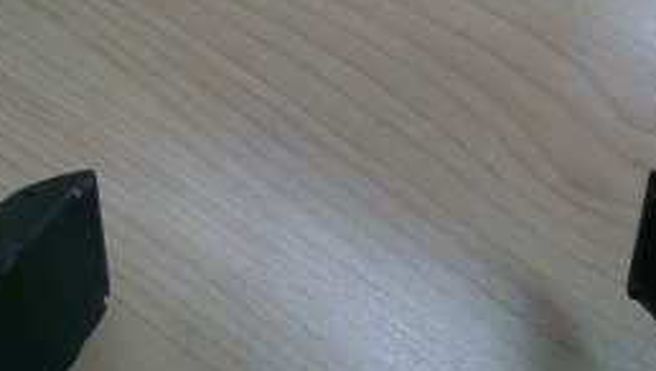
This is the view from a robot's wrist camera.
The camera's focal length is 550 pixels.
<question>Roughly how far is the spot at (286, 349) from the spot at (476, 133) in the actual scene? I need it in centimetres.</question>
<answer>Around 6.9 centimetres.</answer>
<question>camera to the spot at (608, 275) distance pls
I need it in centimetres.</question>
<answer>Around 12.0 centimetres.</answer>
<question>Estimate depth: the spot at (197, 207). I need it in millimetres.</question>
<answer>Around 125 millimetres.</answer>
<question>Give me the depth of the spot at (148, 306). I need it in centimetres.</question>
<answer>Around 11.4 centimetres.</answer>
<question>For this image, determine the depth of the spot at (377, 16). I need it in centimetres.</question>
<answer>Around 15.5 centimetres.</answer>
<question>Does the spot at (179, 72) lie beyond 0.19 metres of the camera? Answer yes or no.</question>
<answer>No.</answer>
